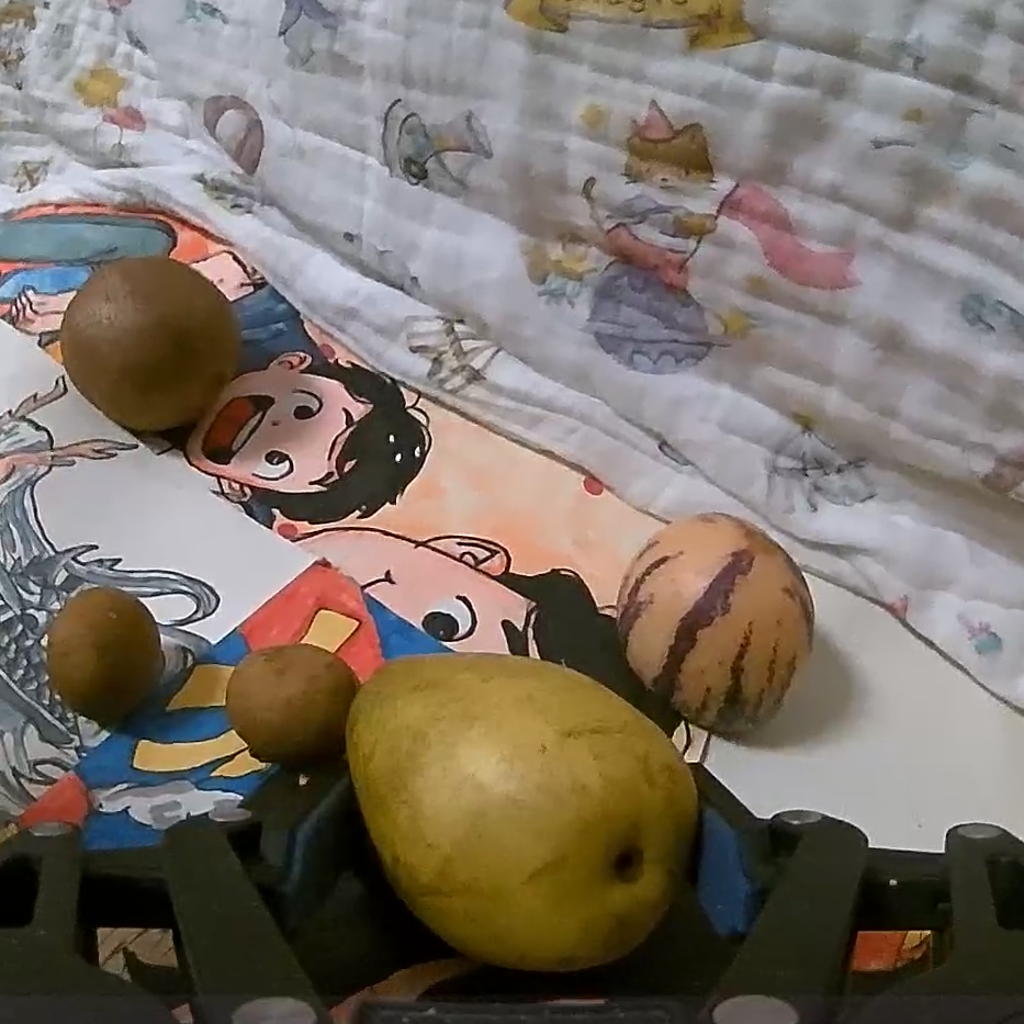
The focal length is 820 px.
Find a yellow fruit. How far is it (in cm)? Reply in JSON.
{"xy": [528, 811], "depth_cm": 10.9}
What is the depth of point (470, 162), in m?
0.233
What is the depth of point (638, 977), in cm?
14.0
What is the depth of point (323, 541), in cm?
22.6
